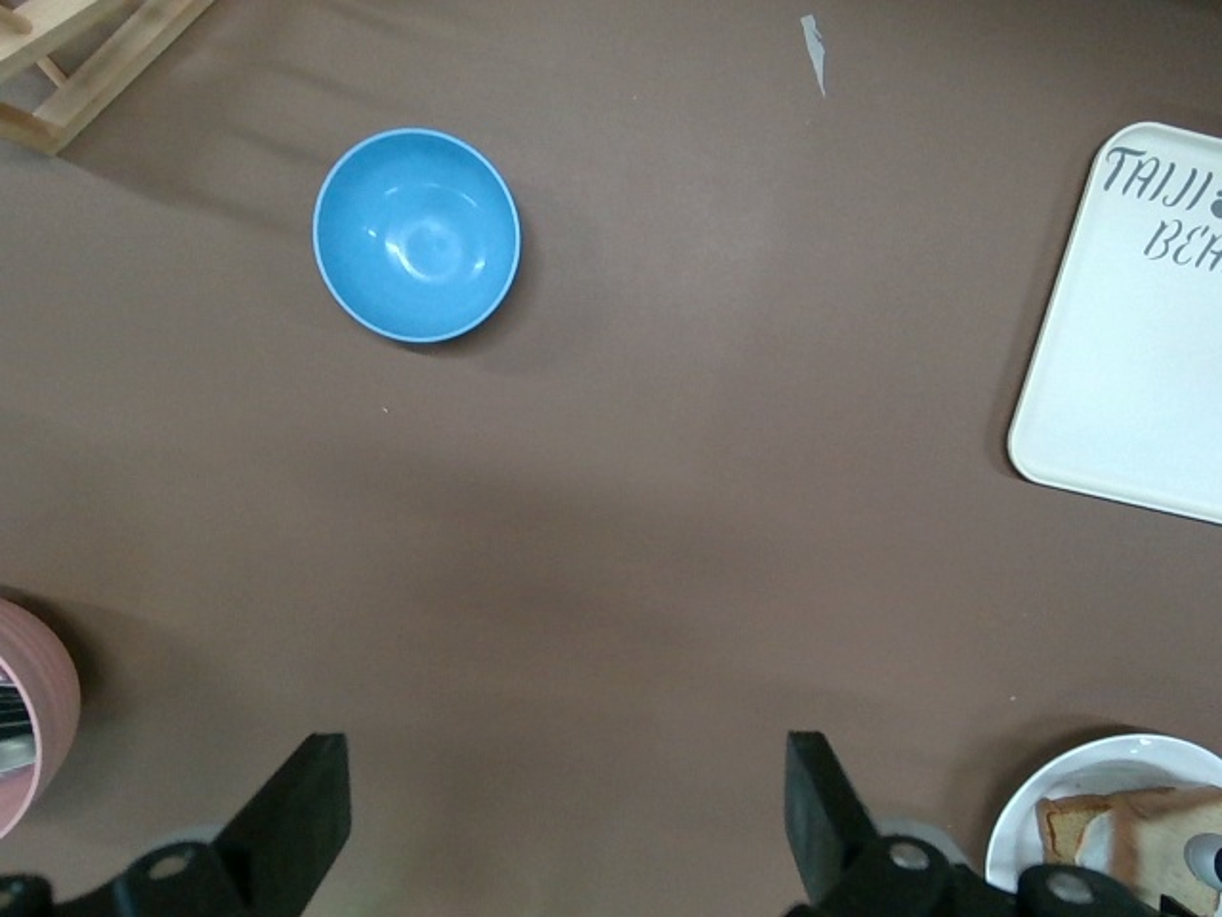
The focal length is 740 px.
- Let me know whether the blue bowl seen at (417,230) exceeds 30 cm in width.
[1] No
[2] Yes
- [1] No
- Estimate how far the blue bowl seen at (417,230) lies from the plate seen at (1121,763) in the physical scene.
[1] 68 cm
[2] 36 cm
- [1] 68 cm
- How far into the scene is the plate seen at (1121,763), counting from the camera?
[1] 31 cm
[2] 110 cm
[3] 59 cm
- [3] 59 cm
